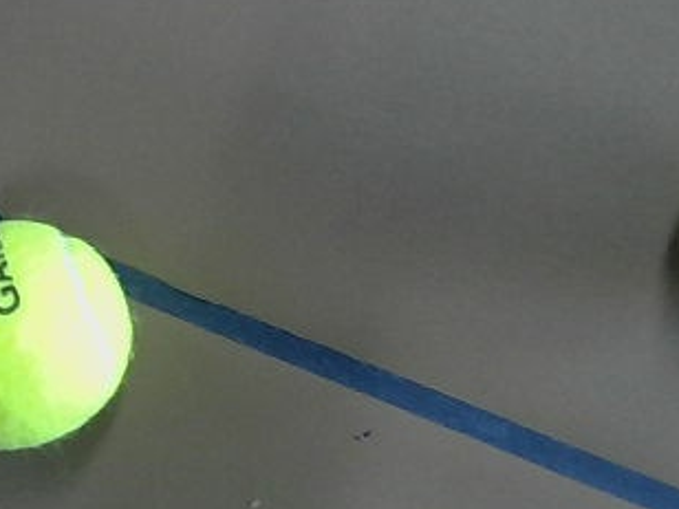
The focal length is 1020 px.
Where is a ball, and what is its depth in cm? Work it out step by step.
Position in the image: (9, 320)
Edge pixels: (11, 221), (11, 448)
Size in the image = 448 − 221 = 227 px
Real size ≈ 6.6 cm
Distance = focal length × real size / size in the image = 1020 × 6.6 / 227 = 29.7 cm
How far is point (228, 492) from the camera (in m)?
0.339
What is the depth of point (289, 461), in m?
0.340
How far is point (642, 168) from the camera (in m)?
0.344
